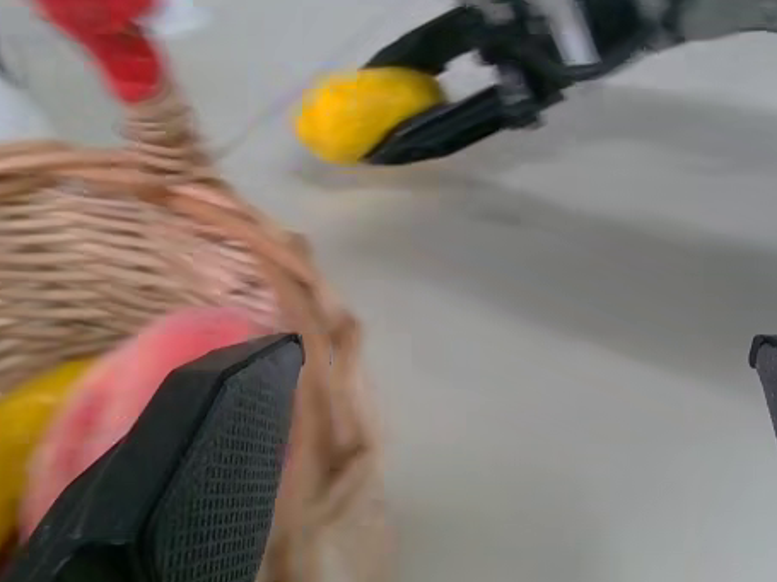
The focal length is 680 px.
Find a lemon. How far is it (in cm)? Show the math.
Position in the image: (347, 115)
Opposite edges: (307, 146), (412, 70)
Apparent size = √((412 − 307)² + (146 − 70)²) = 130 px
Real size ≈ 6.3 cm
Distance = focal length × real size ÷ apparent size = 680 × 6.3 ÷ 130 = 33.0 cm
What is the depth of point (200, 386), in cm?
7.5
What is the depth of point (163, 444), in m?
0.067
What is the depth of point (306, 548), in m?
0.111
